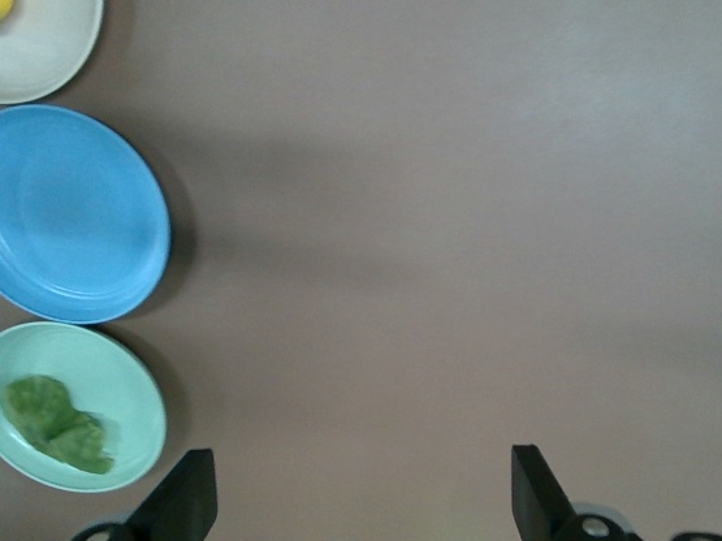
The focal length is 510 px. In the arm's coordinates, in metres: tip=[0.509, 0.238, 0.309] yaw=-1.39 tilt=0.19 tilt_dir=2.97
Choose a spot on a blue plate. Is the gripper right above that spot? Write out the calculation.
Blue plate: at (73, 210)
Spot straight below the gripper: (404, 236)
Error right in the image ~ -0.304 m
Error up in the image ~ 0.028 m
Image right, in the arm's axes = (cos(yaw), sin(yaw)) = (cos(-1.39), sin(-1.39)) = (0.180, -0.984)
Image up, in the arm's axes = (-sin(yaw), cos(yaw)) = (0.984, 0.180)
Move = error right * image right + error up * image up = -0.304 * (0.180, -0.984) + 0.028 * (0.984, 0.180) = (-0.027, 0.304) m
Goal = tip + move = (0.509, 0.238) + (-0.027, 0.304) = (0.482, 0.542) m
Distance to move = sqrt((-0.027)**2 + 0.304**2) = 0.305 m
Lined up (within 0.02 m)? 0.305 >= 0.02, so no
